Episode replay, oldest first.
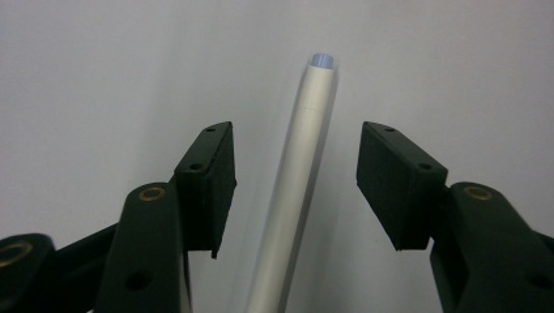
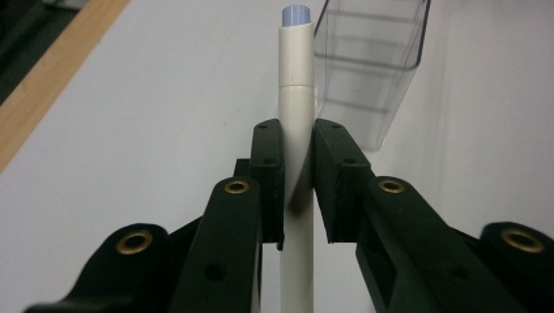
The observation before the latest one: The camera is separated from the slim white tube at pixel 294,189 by 0.131 m.
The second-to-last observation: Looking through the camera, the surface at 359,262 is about 0.133 m away.
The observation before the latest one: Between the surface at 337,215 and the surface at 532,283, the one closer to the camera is the surface at 532,283.
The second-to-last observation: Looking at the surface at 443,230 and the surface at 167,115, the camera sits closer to the surface at 443,230.
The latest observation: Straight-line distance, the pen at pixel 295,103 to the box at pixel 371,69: 0.086 m.
